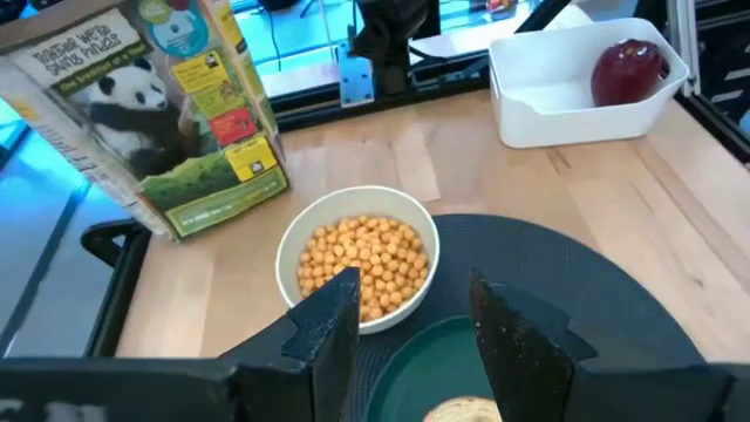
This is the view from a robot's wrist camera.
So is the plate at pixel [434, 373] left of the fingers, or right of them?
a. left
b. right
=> b
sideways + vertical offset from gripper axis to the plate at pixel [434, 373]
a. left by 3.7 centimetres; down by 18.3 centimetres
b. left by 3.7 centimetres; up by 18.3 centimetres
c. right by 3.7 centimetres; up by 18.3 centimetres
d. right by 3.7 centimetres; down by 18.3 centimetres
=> d
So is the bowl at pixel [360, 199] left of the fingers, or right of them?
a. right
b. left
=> b
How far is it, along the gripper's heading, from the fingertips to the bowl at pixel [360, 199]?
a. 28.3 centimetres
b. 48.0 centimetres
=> a
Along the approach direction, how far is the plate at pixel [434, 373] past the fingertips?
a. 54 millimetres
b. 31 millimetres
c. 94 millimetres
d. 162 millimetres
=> d
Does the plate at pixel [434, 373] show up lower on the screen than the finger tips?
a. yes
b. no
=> a
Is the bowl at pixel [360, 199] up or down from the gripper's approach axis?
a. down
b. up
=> a
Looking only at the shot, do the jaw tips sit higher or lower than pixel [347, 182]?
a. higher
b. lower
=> b
